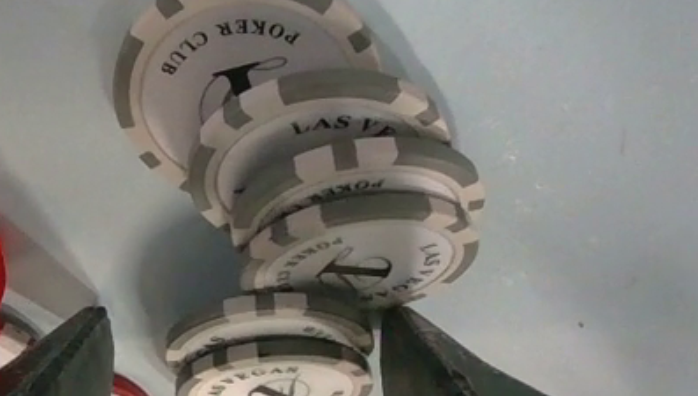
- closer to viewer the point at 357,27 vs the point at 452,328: point at 357,27
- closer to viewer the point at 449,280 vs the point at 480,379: point at 480,379
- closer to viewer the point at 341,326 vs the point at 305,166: point at 305,166
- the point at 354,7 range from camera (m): 0.11
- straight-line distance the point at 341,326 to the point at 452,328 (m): 0.03
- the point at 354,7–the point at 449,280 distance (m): 0.05
